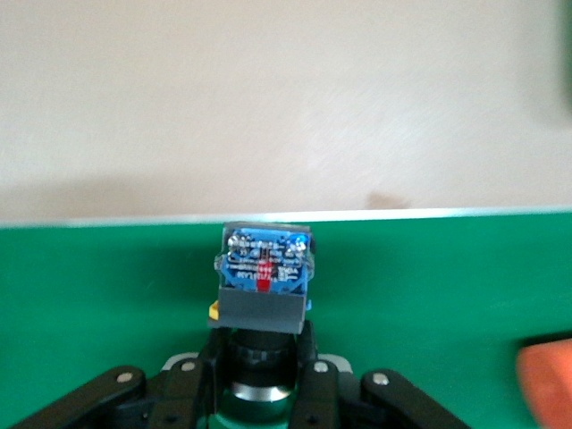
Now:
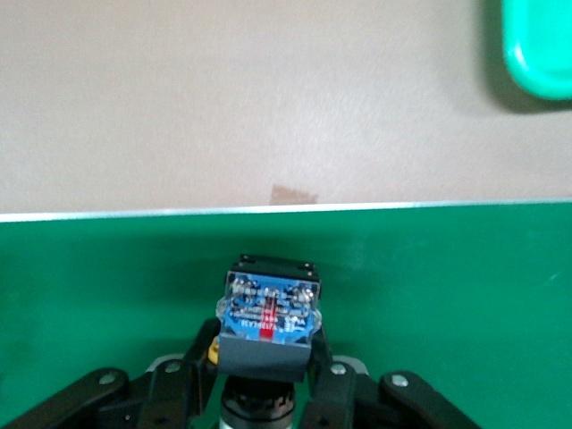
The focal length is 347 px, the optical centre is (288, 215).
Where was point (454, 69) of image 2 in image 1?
[538, 85]
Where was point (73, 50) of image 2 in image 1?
[190, 73]
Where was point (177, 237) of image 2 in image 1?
[315, 238]
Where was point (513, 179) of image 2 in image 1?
out of view
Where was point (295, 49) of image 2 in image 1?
[389, 70]
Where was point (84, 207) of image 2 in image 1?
[196, 212]
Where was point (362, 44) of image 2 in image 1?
[451, 64]
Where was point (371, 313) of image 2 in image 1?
[485, 306]
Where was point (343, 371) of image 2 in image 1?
on the gripper
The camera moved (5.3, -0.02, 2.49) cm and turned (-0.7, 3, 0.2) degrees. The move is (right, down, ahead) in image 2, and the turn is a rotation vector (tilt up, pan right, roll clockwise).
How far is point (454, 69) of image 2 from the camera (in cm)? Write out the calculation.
In image 1: (538, 85)
Lens distortion: small
With the camera's turn undone = (538, 85) rotated by (0.7, -3, -0.2) degrees = (512, 84)
Shift in x = 512 − 454 = 58 px
Pixels from centre = 512 − 288 = 224 px
Depth = (focal length × move right − pixels from centre × move ahead) / shift = (347 × 5.3 − 224 × 2.49) / 58 = (1839.1 − 557.76) / 58 = 1281.34 / 58 = 22.1 cm
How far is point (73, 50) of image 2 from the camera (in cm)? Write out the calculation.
In image 1: (190, 73)
Lens distortion: small
With the camera's turn undone = (190, 73) rotated by (0.7, -3, -0.2) degrees = (169, 66)
Shift in x = 169 − 73 = 96 px
Pixels from centre = 169 − 288 = -119 px
Depth = (focal length × move right − pixels from centre × move ahead) / shift = (347 × 5.3 − (-119) × 2.49) / 96 = (1839.1 − (-296.31)) / 96 = 2135.41 / 96 = 22.2 cm
